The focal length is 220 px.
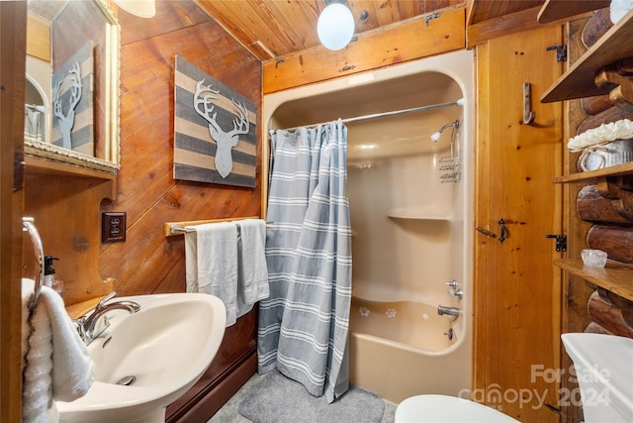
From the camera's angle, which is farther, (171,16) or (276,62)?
(276,62)

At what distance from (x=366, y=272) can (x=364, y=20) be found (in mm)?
1880

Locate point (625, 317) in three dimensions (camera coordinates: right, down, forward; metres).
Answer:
(1.11, 0.38, 0.80)

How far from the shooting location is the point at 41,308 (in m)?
0.31

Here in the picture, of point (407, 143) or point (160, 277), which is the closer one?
point (160, 277)

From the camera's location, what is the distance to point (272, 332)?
160cm

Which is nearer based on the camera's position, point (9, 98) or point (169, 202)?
point (9, 98)

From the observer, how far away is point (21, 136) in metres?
0.27

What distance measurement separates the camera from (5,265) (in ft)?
0.84

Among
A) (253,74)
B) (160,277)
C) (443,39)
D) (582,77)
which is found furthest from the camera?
(253,74)

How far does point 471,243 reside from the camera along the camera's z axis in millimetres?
1195

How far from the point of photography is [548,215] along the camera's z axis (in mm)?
1066

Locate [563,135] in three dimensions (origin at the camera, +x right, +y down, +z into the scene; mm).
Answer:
(1169, -361, 1051)

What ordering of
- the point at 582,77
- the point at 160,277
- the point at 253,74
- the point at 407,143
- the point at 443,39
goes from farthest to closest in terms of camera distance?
the point at 407,143 → the point at 253,74 → the point at 443,39 → the point at 160,277 → the point at 582,77

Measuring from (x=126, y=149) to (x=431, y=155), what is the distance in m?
1.99

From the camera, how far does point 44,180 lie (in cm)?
69

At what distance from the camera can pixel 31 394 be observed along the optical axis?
0.29m

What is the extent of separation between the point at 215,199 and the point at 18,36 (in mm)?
1096

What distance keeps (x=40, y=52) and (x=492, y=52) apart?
1.85 metres

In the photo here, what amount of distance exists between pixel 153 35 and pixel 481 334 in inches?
85.4

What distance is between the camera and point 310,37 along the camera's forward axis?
1.48 meters

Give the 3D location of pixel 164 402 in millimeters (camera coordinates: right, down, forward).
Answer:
(-372, 468, 543)

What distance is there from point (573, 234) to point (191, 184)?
73.5 inches
